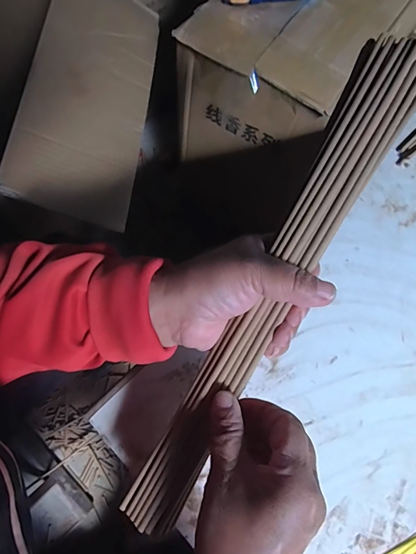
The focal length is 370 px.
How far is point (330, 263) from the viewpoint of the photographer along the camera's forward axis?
387 millimetres

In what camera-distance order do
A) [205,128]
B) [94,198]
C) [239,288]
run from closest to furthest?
[239,288]
[94,198]
[205,128]

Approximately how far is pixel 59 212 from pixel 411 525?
461mm

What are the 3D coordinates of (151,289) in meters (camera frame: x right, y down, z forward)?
(-0.038, 0.008, 0.237)

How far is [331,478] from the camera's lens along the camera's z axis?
0.320 metres

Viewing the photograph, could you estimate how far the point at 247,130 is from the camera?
23.88 inches

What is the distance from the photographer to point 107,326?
0.243 m

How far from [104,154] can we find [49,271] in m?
0.286

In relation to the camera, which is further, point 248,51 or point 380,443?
point 248,51

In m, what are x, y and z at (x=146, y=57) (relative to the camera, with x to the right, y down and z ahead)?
(-0.093, -0.325, 0.545)

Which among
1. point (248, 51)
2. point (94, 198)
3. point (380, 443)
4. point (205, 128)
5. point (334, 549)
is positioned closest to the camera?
point (334, 549)

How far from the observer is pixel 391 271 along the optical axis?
392 millimetres

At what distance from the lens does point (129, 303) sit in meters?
0.234

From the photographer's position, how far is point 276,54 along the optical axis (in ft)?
1.713

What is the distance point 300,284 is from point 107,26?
507mm

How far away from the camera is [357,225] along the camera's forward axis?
1.326 feet

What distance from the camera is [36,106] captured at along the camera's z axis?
0.438m

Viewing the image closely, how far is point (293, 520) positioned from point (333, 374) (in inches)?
7.12

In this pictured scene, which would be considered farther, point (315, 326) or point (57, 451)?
point (57, 451)

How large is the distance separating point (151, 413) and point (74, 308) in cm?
13.4

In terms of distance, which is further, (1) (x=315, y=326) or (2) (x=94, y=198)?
(2) (x=94, y=198)

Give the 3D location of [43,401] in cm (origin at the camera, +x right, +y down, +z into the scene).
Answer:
(-33.2, 25.2, 70.3)

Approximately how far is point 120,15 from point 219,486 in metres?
0.629
